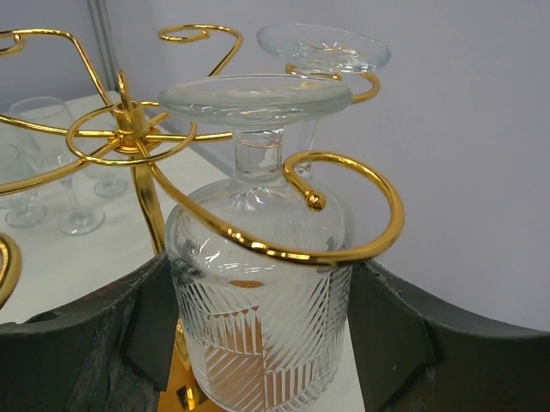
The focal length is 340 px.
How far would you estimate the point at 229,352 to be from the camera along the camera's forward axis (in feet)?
0.36

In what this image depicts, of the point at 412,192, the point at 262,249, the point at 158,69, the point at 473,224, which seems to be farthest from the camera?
the point at 158,69

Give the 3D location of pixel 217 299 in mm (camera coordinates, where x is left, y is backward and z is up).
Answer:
(17, -102, -27)

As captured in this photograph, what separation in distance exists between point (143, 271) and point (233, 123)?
58mm

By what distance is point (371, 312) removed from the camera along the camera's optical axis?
11.0cm

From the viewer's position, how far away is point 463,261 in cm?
42.0

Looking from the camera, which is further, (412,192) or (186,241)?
(412,192)

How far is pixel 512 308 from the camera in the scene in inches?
15.66

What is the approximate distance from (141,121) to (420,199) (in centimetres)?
36.9

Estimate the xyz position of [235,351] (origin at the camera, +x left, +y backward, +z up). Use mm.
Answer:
(13, -110, -47)

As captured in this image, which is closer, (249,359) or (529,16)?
(249,359)

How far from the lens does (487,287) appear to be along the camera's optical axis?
410mm

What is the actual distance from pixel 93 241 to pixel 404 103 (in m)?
0.48

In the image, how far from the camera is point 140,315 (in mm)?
94

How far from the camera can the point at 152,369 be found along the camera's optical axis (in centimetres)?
10.4

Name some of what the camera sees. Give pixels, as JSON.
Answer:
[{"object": "wine glass", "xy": [258, 223]}]

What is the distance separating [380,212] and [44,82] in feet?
2.89

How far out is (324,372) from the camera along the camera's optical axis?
0.12 m
